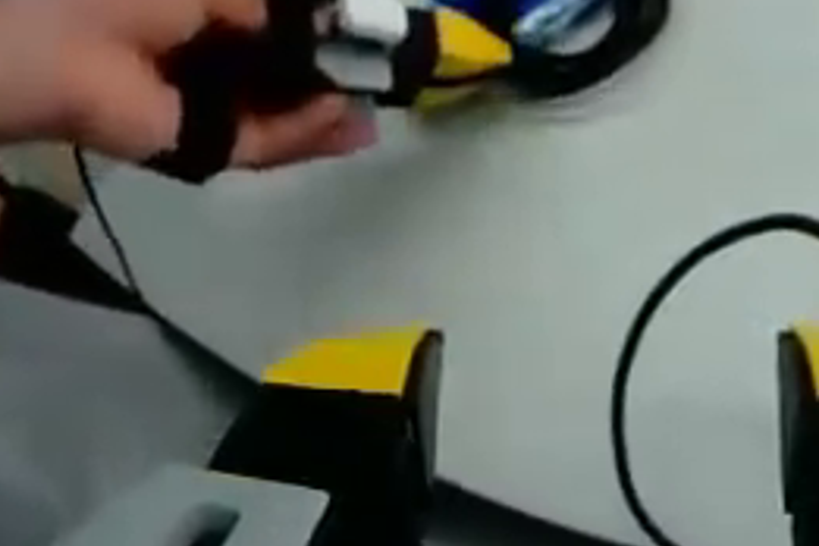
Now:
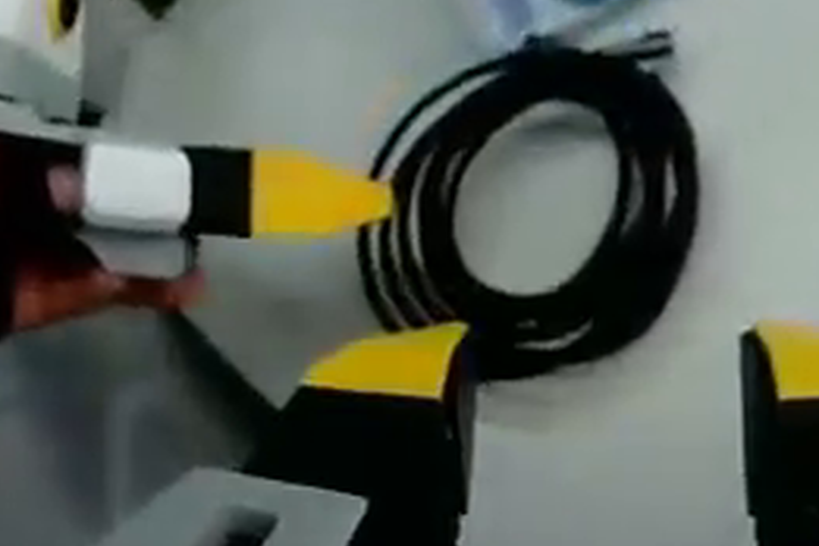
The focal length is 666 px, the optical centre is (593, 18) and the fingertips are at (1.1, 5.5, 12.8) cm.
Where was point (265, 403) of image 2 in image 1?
[251, 381]
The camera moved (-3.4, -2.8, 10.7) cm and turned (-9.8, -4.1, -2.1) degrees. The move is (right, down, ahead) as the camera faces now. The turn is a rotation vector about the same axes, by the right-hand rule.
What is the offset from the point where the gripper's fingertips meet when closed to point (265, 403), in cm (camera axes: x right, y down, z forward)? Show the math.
In image 1: (251, 381)
Lens distortion: significant, but it mostly cancels in the depth
Without the rotation = (251, 381) rotated by (9.8, 4.1, 2.1) degrees = (321, 225)
Disparity in y = 225 - 403 = -178 px
Pixels from centre = 225 - 18 = 207 px
Depth = (focal length × move down - pixels from centre × move ahead) / disparity = (666 × (-2.8) - 207 × 10.7) / (-178) = (-1864.8 - 2214.9) / (-178) = -4079.7 / (-178) = 22.9 cm
Right of the camera ≈ -14.4 cm
Down from the camera ≈ 16.8 cm
From the fingertips = (right, down, depth) - fingertips = (-14.4, 16.8, 22.9) - (1.1, 5.5, 12.8) = (-15.5, 11.3, 10.1) cm
Is that point where the fingertips would close? no
